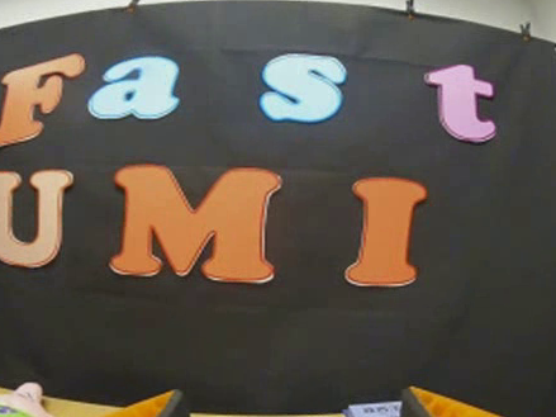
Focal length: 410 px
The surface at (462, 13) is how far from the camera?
1.962 m
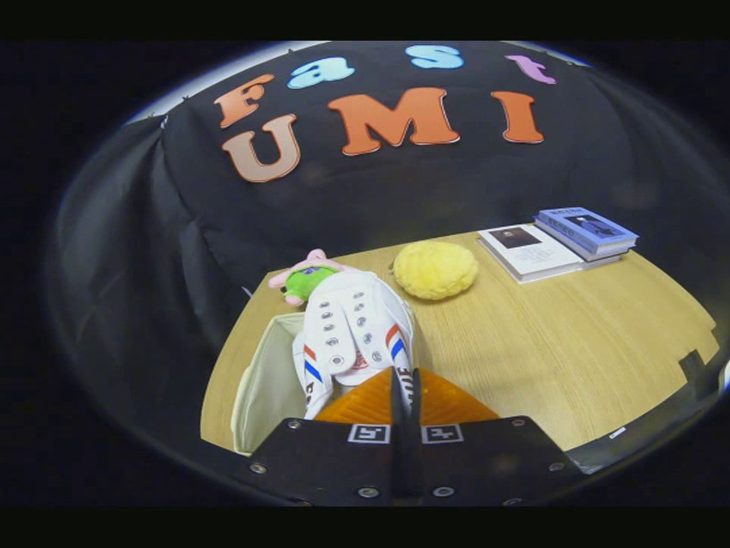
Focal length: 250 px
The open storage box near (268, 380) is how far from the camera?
0.262 m
